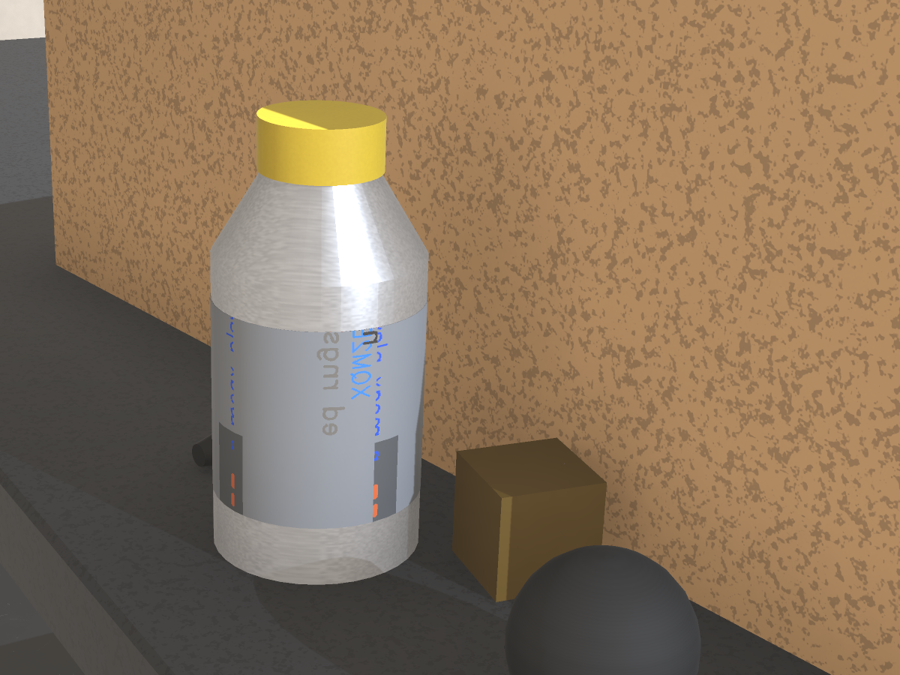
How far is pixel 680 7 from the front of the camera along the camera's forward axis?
360 millimetres

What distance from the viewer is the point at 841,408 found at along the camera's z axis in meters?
0.349

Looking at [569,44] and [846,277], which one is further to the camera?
[569,44]

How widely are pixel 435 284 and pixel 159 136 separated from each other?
0.460 feet

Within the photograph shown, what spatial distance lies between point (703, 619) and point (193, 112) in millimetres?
237

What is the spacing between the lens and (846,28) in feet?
1.079

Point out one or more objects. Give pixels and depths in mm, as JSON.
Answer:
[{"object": "bottle", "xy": [318, 355], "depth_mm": 374}]

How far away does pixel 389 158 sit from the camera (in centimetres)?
44.9

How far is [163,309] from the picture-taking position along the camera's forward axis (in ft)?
1.834

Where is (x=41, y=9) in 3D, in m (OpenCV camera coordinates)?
(-0.768, -0.617, 3.101)

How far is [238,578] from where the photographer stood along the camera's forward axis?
0.396 meters

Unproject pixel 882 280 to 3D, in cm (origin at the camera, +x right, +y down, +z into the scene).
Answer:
(8.8, -1.2, 33.5)

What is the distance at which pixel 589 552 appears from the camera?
0.332 m

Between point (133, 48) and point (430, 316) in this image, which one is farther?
point (133, 48)

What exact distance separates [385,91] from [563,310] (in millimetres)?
83

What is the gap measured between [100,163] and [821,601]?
314mm

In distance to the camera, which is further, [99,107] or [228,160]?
[99,107]

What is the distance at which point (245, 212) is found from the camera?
1.247 ft
